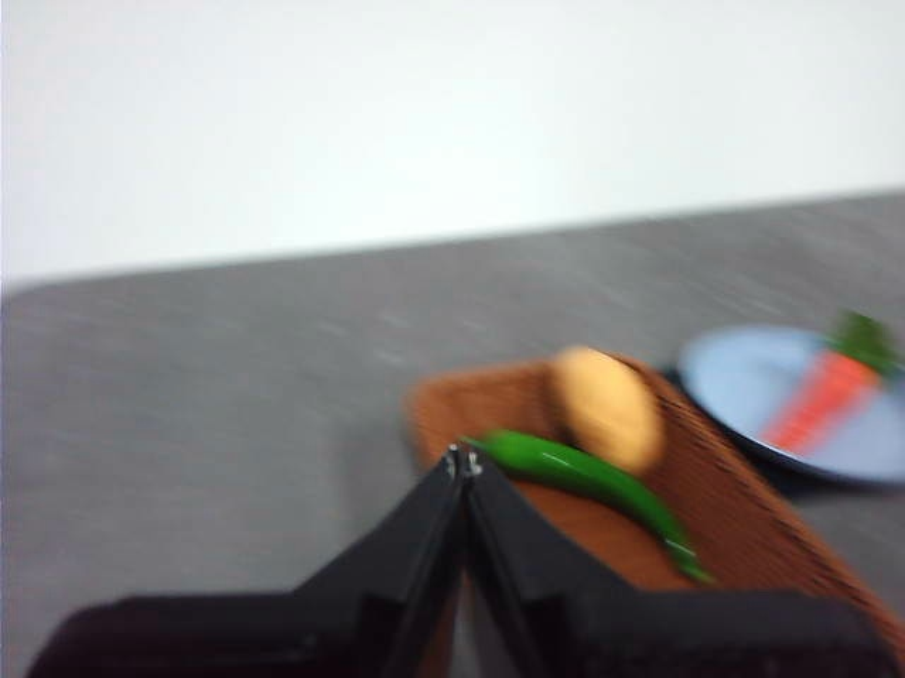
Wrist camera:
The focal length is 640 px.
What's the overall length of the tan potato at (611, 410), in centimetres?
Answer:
around 10.2 centimetres
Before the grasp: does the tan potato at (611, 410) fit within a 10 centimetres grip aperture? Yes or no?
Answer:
yes
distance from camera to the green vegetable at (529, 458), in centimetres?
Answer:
around 43.9 centimetres
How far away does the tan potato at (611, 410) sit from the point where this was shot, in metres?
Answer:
around 0.445 metres
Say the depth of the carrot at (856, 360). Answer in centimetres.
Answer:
around 54.3 centimetres
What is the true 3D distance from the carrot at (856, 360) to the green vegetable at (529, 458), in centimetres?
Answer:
around 31.0 centimetres
